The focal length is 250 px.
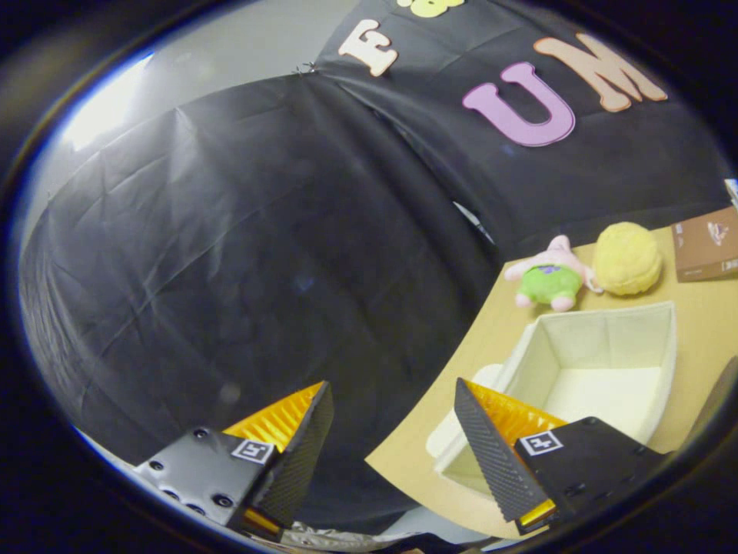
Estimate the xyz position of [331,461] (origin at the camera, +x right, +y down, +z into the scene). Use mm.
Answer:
(-122, 578, 511)

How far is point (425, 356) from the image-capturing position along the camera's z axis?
2.233 feet

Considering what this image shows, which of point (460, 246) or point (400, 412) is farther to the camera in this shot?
point (460, 246)

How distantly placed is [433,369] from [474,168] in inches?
31.44

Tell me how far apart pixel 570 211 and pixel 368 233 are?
672 millimetres

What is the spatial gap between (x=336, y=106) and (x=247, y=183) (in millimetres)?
518

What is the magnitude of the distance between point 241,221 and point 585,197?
999 mm

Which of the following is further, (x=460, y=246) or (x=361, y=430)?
(x=460, y=246)

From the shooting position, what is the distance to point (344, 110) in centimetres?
75.7

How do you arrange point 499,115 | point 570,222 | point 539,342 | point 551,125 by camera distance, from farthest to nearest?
1. point 570,222
2. point 499,115
3. point 551,125
4. point 539,342

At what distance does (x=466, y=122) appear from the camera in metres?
0.653

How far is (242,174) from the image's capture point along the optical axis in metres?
0.589

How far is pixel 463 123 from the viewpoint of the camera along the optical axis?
2.166 feet

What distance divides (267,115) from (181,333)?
0.812 meters

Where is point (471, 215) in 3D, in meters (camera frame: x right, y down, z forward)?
(0.393, -0.277, 0.897)

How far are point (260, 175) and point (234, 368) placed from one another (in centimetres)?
57.2

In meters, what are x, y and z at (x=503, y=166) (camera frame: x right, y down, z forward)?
(0.443, -0.438, 0.689)

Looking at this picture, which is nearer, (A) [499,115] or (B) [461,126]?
(A) [499,115]

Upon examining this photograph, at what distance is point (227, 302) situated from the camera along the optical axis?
0.525 metres

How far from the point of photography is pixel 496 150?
66.3 cm

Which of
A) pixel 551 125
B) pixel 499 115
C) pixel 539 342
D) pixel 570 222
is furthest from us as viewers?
pixel 570 222

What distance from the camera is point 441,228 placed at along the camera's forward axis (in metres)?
0.803

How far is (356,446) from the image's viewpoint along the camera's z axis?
21.46 inches
